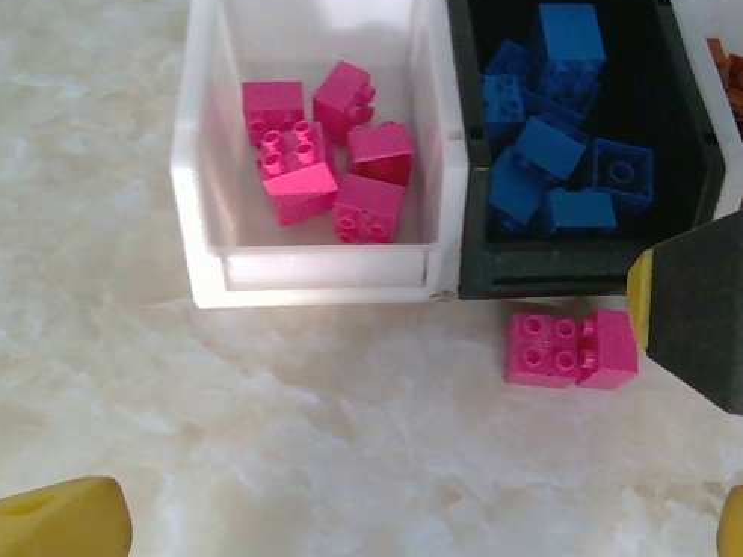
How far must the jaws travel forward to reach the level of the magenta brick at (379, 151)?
About 9.4 inches

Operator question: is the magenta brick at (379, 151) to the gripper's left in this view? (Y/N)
Y

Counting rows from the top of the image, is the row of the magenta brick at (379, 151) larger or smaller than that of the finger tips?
Smaller

